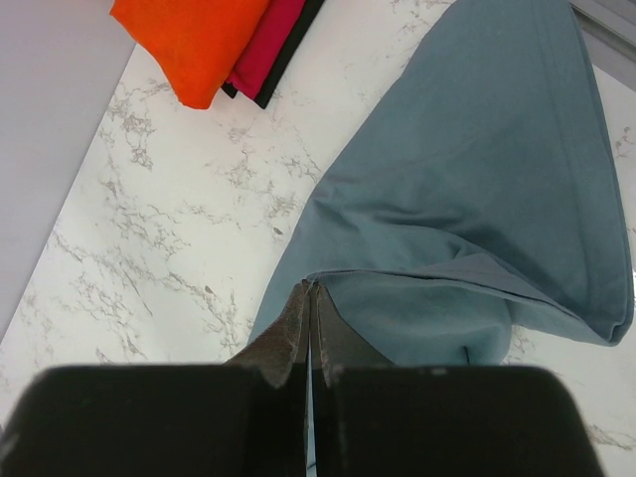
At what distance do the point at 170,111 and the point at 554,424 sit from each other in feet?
1.752

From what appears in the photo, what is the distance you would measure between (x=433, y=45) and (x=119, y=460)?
35.8 cm

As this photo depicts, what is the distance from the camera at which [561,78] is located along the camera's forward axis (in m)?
0.275

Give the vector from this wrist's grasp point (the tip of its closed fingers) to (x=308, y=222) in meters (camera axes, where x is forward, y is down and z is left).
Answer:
(0.227, -0.037, 0.005)

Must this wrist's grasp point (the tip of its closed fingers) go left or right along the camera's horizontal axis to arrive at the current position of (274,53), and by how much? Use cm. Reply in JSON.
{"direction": "left", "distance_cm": 3.9}

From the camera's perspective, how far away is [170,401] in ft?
0.105

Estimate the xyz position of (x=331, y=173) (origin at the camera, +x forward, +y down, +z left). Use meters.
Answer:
(0.373, -0.063, -0.015)

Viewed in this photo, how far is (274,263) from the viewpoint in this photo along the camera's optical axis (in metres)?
0.418

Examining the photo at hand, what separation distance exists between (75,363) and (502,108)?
2.371 ft

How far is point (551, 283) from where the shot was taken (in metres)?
0.272

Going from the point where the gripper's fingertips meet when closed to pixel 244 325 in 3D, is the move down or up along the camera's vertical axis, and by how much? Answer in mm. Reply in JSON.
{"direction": "down", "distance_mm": 78}

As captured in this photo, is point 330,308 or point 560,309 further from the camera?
point 560,309

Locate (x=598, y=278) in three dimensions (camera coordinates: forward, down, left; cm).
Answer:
(26.0, 2.7, -19.1)

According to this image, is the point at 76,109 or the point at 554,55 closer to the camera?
the point at 554,55

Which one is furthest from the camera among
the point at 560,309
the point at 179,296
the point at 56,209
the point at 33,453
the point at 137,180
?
the point at 56,209

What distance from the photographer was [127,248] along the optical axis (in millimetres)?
554

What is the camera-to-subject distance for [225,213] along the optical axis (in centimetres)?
45.1

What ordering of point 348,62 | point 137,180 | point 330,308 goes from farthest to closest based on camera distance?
point 137,180 → point 348,62 → point 330,308

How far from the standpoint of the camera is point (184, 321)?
0.499 meters

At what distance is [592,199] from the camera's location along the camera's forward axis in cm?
26.4

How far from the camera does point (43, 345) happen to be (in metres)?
0.704

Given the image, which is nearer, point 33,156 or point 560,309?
point 560,309

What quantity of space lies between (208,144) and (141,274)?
8.42 inches

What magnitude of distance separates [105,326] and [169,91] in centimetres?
36.4

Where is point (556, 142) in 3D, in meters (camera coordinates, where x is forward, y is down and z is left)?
(0.279, -0.070, -0.175)

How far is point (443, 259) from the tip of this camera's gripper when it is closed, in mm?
190

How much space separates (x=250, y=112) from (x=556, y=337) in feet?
1.164
